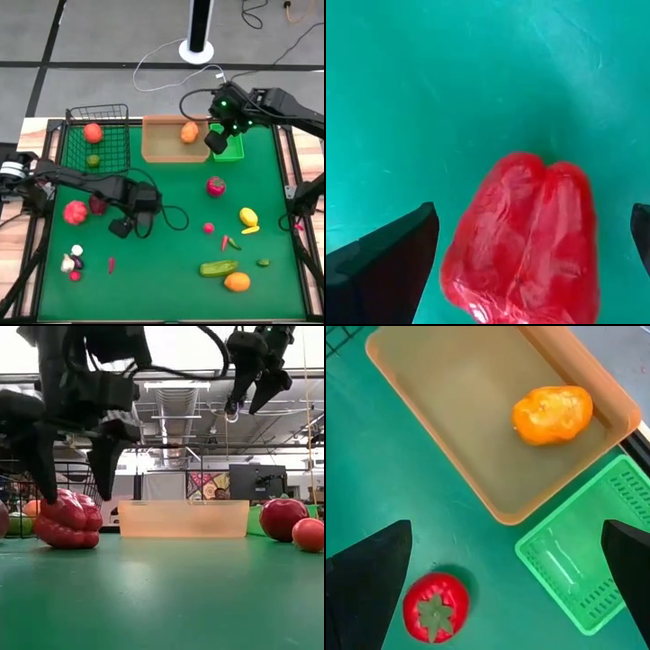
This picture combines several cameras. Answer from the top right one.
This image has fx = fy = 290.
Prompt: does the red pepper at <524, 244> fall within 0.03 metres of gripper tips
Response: Yes.

